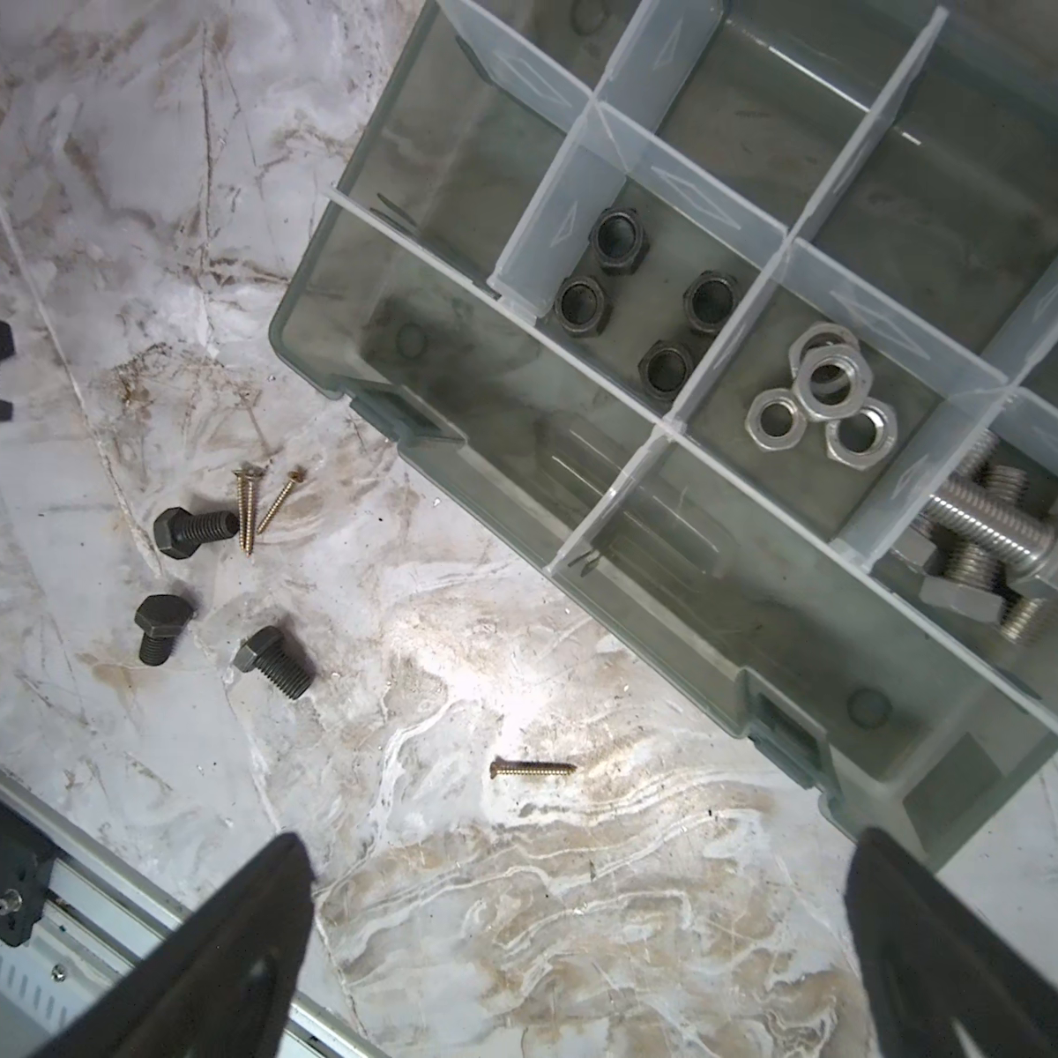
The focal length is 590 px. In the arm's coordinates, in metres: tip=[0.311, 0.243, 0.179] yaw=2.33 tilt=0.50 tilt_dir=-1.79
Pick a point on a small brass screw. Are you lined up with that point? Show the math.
Small brass screw: pixel (502, 765)
Where the gripper would land: (675, 654)
Offset right in the image ~ -0.085 m
Offset up in the image ~ -0.066 m
Image right, in the arm's axes = (cos(yaw), sin(yaw)) = (cos(2.33), sin(2.33)) = (-0.688, 0.725)
Image up, in the arm's axes = (-sin(yaw), cos(yaw)) = (-0.725, -0.688)
Move = offset right * image right + offset up * image up = -0.085 * (-0.688, 0.725) + (-0.066) * (-0.725, -0.688) = (0.106, -0.016) m
New position = tip + move = (0.311, 0.243) + (0.106, -0.016) = (0.417, 0.227) m
Distance to move = sqrt(0.106**2 + (-0.016)**2) = 0.107 m
Lined up (within 0.02 m)? 0.107 >= 0.02, so no
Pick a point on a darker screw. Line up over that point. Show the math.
Darker screw: pixel (161, 614)
Where the gripper would land: (675, 654)
Offset right in the image ~ -0.261 m
Offset up in the image ~ -0.005 m, after correcting for the viewing angle (in raw pixels, the point is above the landing spot)
Image right, in the arm's axes = (cos(yaw), sin(yaw)) = (cos(2.33), sin(2.33)) = (-0.688, 0.725)
Image up, in the arm's axes = (-sin(yaw), cos(yaw)) = (-0.725, -0.688)
Move = offset right * image right + offset up * image up = -0.261 * (-0.688, 0.725) + (-0.005) * (-0.725, -0.688) = (0.183, -0.186) m
New position = tip + move = (0.311, 0.243) + (0.183, -0.186) = (0.494, 0.057) m
Distance to move = sqrt(0.183**2 + (-0.186)**2) = 0.261 m
Lined up before the move (within 0.02 m)? 0.261 >= 0.02, so no
